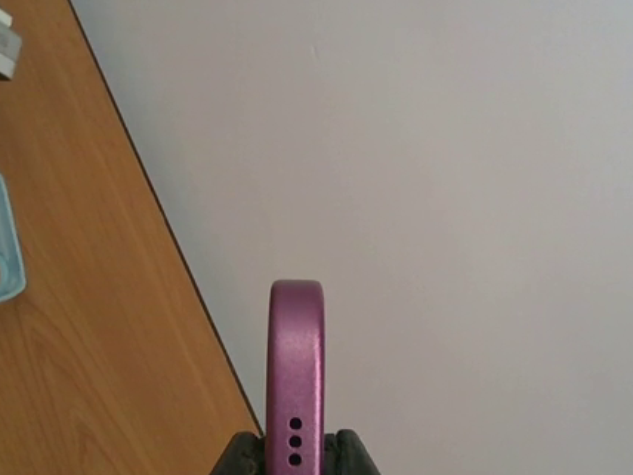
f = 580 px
Check if the spot at (241, 166) is closer to camera than the spot at (139, 455). (Y/N)
N
How far away from the viewer does the spot at (98, 317) sit (inches)? No need to be exact.
Close to 16 inches.
depth from camera for the spot at (400, 52)
Report lengths in inches. No need to be exact.
About 19 inches.
What is the depth value of the spot at (398, 342) (inches)? No need to be exact.
Somewhere near 21 inches.
how far between the spot at (398, 342) and the spot at (400, 52)
Report lengths in inches. No need to be exact.
My estimate is 10 inches.
How far does the camera sit from the spot at (37, 207) (inches)? No need to be exact.
That's 16 inches.
